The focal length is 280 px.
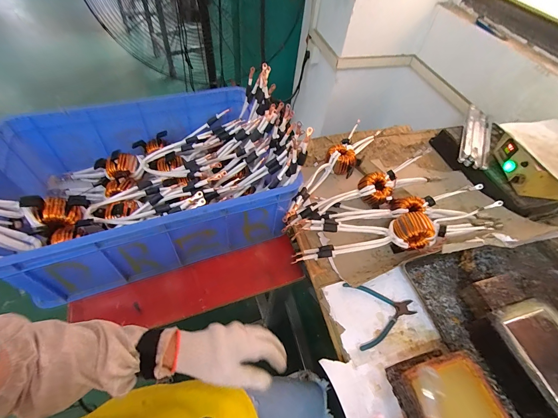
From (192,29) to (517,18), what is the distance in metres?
2.03

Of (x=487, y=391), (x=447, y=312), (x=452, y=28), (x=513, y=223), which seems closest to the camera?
(x=487, y=391)

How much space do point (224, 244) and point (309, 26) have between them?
1.31m

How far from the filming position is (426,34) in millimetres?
1259

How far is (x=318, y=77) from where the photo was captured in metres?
1.46

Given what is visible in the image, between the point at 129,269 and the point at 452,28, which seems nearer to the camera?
the point at 129,269

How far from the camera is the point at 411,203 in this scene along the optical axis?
2.239 ft

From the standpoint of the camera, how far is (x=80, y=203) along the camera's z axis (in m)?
0.58

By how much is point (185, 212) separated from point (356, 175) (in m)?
0.54

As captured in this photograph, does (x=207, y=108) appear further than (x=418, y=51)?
No

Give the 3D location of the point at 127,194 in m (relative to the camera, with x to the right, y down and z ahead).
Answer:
(-0.355, -0.034, 0.647)

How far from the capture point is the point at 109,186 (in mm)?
689

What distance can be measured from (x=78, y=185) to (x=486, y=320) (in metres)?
1.00

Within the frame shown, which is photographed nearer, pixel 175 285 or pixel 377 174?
pixel 175 285

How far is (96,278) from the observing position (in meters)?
0.60

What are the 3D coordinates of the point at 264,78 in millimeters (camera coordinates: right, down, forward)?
(-35, -322, 681)

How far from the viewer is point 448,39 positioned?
119.5 centimetres

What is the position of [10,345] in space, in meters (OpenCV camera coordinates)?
(-0.297, 0.151, 0.306)

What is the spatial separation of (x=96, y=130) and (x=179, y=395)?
26.41 inches

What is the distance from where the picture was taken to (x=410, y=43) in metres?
1.29

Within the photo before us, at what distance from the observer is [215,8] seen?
1.23 metres

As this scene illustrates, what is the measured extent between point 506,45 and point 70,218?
4.594 feet

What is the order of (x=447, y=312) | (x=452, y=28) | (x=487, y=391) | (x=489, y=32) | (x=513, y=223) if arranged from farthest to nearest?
(x=452, y=28)
(x=489, y=32)
(x=513, y=223)
(x=447, y=312)
(x=487, y=391)
